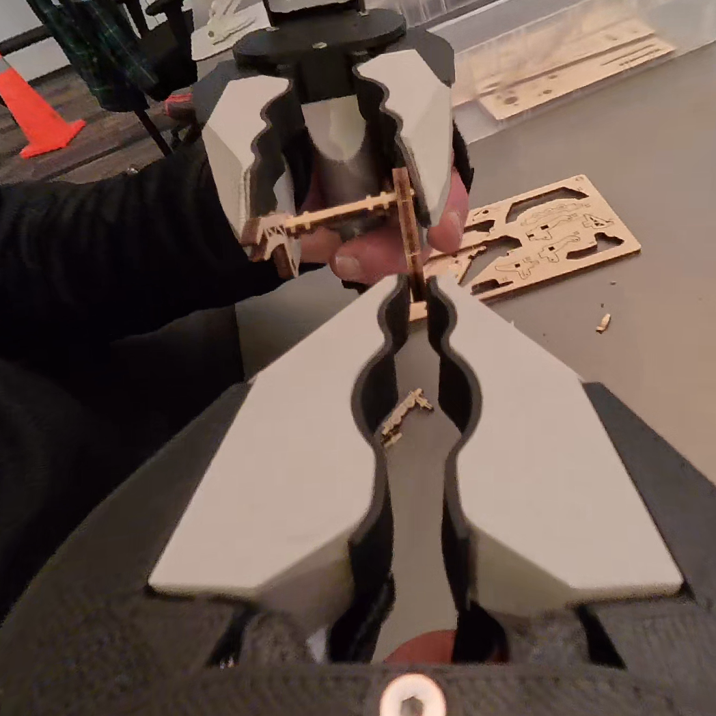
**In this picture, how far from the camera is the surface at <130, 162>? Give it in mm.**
2751 mm

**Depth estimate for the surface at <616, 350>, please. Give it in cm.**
27.0 cm

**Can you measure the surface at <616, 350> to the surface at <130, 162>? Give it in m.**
2.915 m

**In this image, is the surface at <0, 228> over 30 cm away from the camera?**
Yep

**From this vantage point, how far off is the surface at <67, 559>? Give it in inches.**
2.8 in

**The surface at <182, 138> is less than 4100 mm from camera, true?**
Yep

